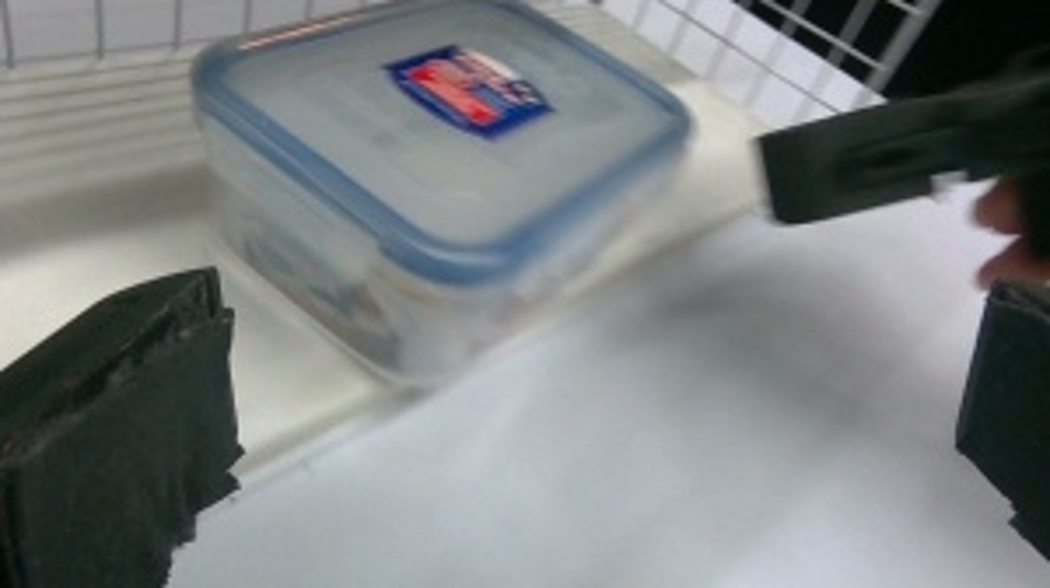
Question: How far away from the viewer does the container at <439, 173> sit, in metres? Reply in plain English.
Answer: In this image, the depth of the container at <439, 173> is roughly 0.172m.

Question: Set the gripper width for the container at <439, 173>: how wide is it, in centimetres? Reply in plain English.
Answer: The width of the container at <439, 173> is 9.6cm.

